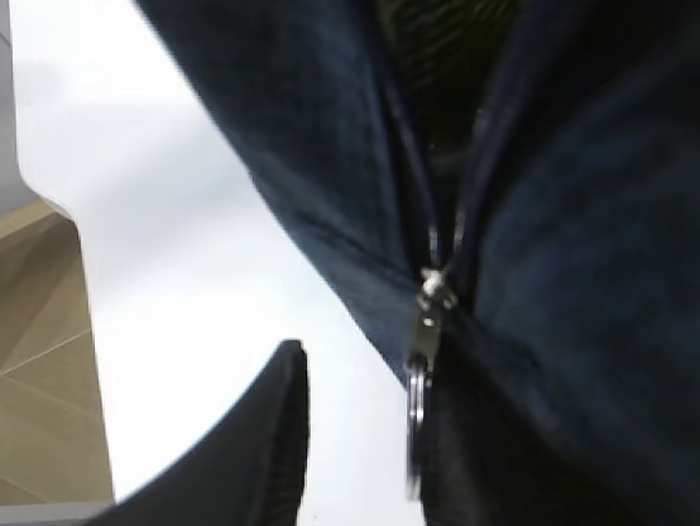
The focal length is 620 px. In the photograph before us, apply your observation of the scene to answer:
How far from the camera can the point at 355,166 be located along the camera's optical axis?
3.11 inches

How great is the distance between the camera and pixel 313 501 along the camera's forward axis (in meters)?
0.179

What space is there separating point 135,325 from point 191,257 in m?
0.032

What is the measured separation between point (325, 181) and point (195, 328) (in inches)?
5.97

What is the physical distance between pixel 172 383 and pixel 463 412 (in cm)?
14.7

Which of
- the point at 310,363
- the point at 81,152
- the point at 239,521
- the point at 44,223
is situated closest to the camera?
the point at 239,521

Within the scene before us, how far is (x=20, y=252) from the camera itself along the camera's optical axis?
4.624 feet

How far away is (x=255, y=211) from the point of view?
0.807ft

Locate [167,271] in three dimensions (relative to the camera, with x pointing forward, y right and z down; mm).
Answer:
(243, -71, 3)

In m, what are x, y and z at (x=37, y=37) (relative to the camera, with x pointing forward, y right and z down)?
(0.371, -0.184, -0.133)

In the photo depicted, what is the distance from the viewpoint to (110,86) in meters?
0.322

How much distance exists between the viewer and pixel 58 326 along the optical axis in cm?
126.1

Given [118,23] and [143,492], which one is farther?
[118,23]

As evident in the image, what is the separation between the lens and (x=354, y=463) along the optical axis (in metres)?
0.181

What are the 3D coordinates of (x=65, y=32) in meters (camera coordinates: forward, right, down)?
(0.366, -0.166, -0.134)

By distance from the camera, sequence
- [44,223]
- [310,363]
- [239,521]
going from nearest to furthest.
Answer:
1. [239,521]
2. [310,363]
3. [44,223]

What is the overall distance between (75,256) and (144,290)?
1.232 m

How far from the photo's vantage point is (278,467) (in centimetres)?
8.8

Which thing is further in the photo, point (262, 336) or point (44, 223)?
point (44, 223)

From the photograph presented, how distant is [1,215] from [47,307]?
25.3 centimetres

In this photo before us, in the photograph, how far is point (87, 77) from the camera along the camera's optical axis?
333 millimetres

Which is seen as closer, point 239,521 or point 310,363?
point 239,521

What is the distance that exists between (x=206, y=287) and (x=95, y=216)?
0.075 m
